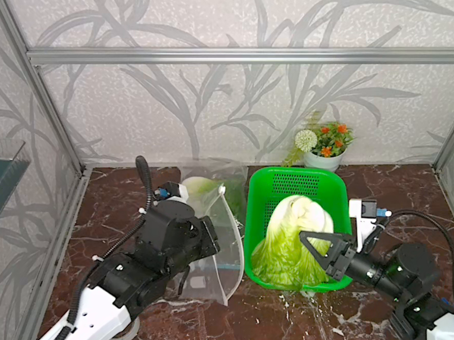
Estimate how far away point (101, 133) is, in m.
1.176
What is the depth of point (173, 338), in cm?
87.9
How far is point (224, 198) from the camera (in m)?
0.758
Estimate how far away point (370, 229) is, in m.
0.668
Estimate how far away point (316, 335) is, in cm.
88.2
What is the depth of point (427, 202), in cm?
114.3
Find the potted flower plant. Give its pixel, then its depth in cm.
(323, 147), 110.2 cm
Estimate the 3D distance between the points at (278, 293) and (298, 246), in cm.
29.5
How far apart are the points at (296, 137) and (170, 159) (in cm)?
43.1
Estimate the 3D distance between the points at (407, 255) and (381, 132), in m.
0.694
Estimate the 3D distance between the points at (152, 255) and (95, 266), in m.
0.082
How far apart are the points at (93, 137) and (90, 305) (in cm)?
82.1
